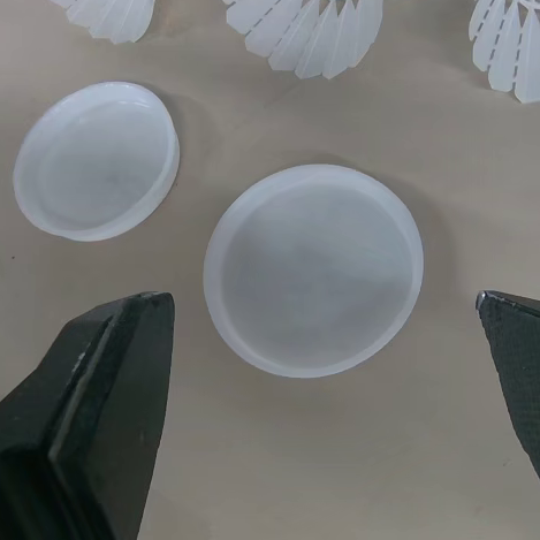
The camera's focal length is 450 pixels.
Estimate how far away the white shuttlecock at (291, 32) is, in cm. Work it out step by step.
Real size ~ 5.1 cm
Endpoints: (241, 32), (377, 32)
Size in pixels = 377 - 241 = 136 px
Depth = focal length * real size / size in pixels = 450 * 5.1 / 136 = 16.9 cm
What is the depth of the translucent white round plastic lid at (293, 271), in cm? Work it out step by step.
Real size ~ 6.2 cm
Endpoints: (204, 271), (421, 271)
Size in pixels = 421 - 204 = 217 px
Depth = focal length * real size / size in pixels = 450 * 6.2 / 217 = 12.9 cm
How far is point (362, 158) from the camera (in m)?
0.138
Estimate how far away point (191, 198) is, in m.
0.150
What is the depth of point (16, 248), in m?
0.162
